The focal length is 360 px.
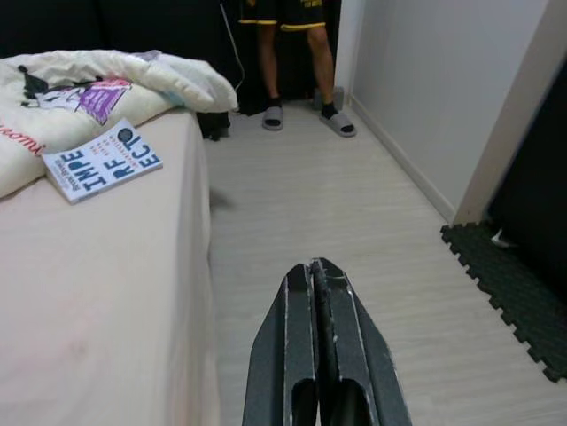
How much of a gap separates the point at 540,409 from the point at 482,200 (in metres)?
0.672

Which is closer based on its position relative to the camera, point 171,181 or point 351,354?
point 351,354

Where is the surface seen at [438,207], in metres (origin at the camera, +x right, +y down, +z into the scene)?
(0.598, -0.021, 1.421)

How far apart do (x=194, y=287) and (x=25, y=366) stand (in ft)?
0.865

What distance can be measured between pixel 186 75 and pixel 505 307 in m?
1.129

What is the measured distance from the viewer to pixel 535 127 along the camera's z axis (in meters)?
1.089

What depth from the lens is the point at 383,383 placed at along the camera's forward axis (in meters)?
0.069

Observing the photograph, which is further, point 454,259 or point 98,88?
point 454,259

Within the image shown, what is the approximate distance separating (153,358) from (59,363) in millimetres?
113

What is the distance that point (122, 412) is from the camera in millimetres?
406

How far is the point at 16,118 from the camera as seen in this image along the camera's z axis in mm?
734

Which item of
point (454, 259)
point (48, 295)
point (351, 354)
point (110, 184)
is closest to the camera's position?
point (351, 354)

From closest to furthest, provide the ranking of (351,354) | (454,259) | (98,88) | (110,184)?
(351,354) → (110,184) → (98,88) → (454,259)

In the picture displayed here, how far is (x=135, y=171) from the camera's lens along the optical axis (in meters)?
0.752

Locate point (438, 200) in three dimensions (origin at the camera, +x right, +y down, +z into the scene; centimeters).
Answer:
(59.7, -4.8, 141.7)

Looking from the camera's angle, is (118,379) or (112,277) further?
(112,277)

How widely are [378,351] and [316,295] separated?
0.020 metres

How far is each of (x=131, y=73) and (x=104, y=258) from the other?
55.6cm

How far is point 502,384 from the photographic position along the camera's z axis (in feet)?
2.964

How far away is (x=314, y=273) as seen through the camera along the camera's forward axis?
9.6 centimetres

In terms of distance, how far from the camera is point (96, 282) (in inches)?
21.45

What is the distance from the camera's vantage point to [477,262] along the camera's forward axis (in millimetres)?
1203

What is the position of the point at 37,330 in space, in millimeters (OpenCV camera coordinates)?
(-332, 157, 481)
